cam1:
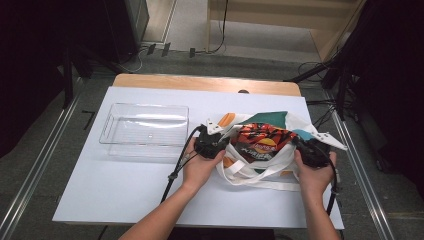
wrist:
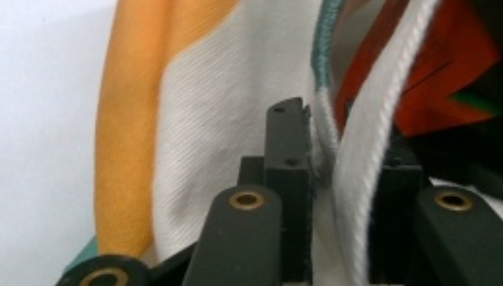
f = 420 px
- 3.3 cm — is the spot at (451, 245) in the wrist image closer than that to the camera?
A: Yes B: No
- B
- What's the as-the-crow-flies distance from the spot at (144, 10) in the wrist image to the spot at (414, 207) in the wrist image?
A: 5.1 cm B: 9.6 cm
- B
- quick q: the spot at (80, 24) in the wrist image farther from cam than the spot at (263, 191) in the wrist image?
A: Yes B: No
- A
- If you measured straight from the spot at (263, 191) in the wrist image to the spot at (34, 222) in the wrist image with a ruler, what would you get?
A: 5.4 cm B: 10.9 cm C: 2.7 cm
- B
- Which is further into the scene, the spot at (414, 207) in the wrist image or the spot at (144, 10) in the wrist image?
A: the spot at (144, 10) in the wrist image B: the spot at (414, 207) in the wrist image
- A
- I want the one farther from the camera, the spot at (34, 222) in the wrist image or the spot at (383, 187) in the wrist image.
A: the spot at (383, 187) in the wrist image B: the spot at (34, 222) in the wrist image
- B
